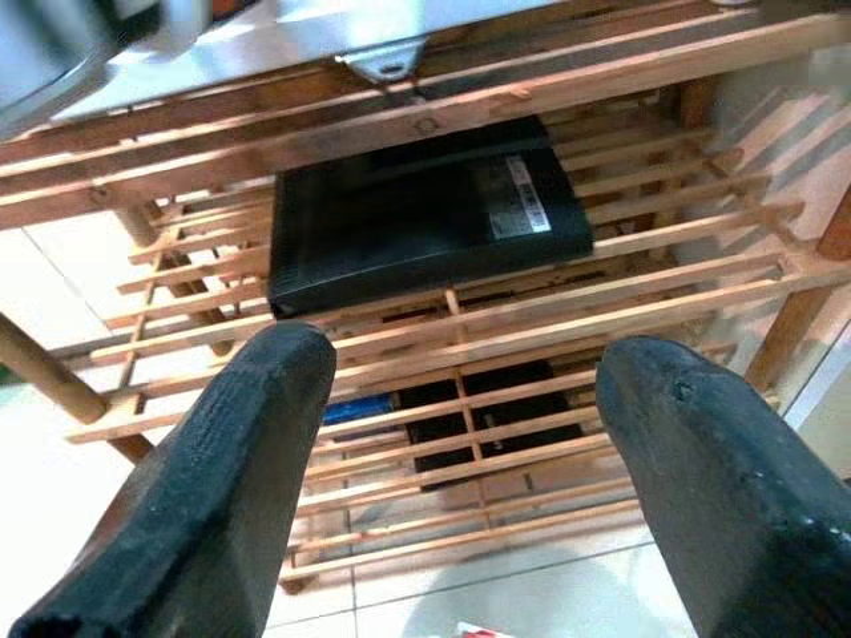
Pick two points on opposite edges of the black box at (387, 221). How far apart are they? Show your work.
Physical span: about 25.4 cm
Endpoints: (271, 246), (568, 184)
Span in the image = sqrt((568 - 271)^2 + (246 - 184)^2) = 303 px
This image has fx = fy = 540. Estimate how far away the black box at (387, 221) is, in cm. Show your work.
Depth = focal length * physical span / span in the image = 540 * 25.4 / 303 = 45.3 cm
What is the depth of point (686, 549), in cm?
7.6
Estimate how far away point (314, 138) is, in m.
0.266
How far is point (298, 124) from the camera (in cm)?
27.3
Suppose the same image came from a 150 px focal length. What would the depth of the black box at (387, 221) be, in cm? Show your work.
Depth = focal length * physical span / span in the image = 150 * 25.4 / 303 = 12.6 cm
